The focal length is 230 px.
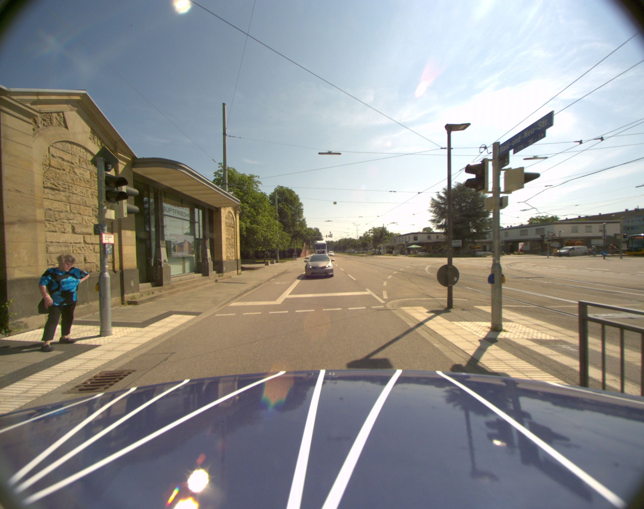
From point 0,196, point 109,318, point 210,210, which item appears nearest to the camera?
point 0,196

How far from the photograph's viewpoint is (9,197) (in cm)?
426

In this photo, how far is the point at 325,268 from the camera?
14.4 m

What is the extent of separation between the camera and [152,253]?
7.93 metres

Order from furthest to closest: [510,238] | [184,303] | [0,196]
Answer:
1. [510,238]
2. [184,303]
3. [0,196]

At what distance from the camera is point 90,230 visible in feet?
18.7

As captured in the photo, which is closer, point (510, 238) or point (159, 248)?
point (159, 248)

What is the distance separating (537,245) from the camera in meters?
54.7

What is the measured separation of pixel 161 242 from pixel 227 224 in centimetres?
545

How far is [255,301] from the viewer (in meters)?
8.15

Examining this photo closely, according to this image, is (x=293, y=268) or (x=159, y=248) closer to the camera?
(x=159, y=248)

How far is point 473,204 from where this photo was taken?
53619 mm

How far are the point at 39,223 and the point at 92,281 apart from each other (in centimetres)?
166

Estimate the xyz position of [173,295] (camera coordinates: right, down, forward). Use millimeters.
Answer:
(-5472, 1410, 8254)

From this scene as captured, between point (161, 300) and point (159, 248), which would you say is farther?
point (159, 248)

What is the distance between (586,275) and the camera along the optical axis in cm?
1350

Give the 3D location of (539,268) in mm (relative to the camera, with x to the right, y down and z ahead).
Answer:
(16993, 927, 17820)

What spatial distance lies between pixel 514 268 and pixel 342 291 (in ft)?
56.5

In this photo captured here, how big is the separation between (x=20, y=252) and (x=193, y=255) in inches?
269

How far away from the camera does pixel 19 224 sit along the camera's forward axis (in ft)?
14.4

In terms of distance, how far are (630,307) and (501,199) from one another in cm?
660

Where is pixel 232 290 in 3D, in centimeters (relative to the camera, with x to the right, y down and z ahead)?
(-403, 148, 1007)

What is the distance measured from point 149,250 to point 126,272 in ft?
4.33
